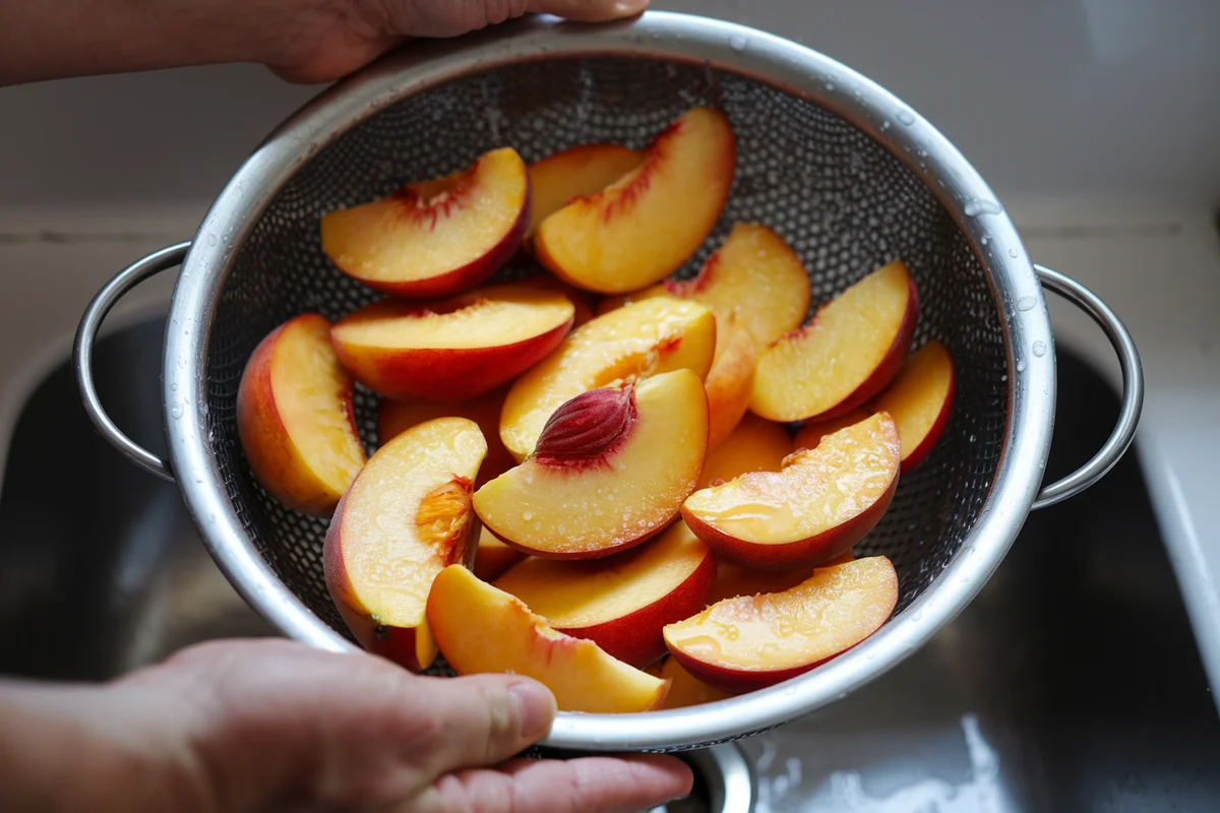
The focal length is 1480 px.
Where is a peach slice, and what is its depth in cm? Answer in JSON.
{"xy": [403, 536], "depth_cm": 40.9}
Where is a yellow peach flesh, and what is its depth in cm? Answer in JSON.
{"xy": [531, 647], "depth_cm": 38.6}
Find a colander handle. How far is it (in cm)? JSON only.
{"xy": [1129, 389], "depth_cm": 41.2}
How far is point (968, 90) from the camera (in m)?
0.530
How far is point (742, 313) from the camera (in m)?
0.485
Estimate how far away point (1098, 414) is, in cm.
50.7
